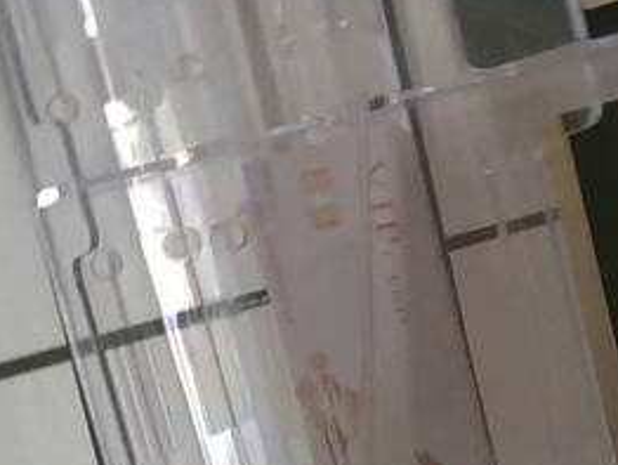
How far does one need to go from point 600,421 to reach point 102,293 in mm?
114

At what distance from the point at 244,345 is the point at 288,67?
0.071m

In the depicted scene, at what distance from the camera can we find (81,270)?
0.216 meters

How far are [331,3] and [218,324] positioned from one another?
0.088 m

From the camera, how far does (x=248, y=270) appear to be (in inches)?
9.08

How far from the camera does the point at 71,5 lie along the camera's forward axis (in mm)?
217

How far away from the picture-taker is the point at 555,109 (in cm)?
17.7

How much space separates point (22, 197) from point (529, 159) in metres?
0.111

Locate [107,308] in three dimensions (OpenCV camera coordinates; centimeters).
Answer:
(-4.6, 1.7, 21.7)

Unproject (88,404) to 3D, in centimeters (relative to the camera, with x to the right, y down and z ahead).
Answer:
(-5.0, 3.9, 21.5)

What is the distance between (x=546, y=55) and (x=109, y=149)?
10.3cm

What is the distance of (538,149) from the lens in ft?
0.603

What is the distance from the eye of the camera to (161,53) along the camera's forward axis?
225mm

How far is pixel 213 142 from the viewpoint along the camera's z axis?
0.229m

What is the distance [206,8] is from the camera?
0.753 feet

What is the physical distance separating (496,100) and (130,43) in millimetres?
91

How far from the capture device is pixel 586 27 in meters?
0.164

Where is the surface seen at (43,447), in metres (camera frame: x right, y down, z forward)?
(-0.059, 0.048, 0.211)
